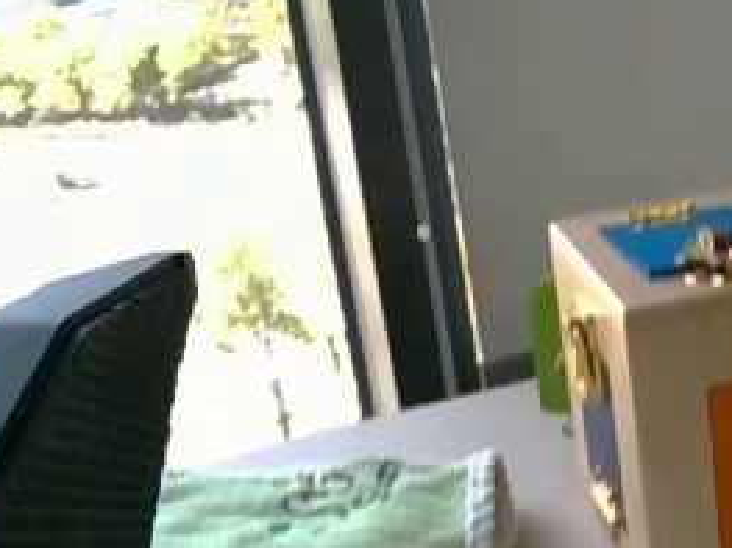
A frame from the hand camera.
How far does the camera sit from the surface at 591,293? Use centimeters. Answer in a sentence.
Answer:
The surface at 591,293 has a depth from the camera of 38.2 centimeters.
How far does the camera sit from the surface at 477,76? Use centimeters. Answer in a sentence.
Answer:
The surface at 477,76 has a depth from the camera of 68.4 centimeters.
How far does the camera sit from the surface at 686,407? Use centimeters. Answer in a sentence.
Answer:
The surface at 686,407 has a depth from the camera of 35.0 centimeters.
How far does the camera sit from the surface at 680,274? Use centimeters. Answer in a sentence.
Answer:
The surface at 680,274 has a depth from the camera of 35.9 centimeters.
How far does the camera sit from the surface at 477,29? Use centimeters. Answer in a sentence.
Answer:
The surface at 477,29 has a depth from the camera of 67.6 centimeters.
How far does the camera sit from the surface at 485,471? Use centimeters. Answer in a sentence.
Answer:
The surface at 485,471 has a depth from the camera of 43.2 centimeters.
